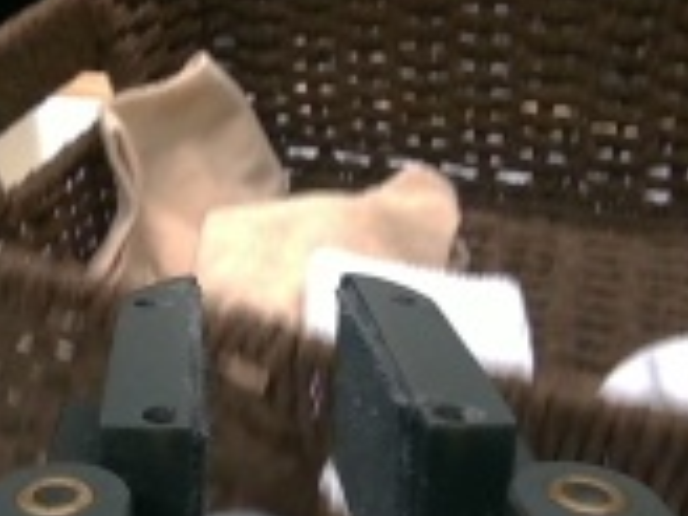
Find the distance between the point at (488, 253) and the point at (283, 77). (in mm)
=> Just about 126 mm.
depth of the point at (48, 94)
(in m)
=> The point at (48, 94) sits about 0.308 m away.
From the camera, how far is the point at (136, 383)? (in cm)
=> The camera is 8.2 cm from the point at (136, 383).
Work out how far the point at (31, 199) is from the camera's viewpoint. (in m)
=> Somewhere near 0.302 m.
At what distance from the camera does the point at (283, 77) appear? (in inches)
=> Approximately 16.7 in.
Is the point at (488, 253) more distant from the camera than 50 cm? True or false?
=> false
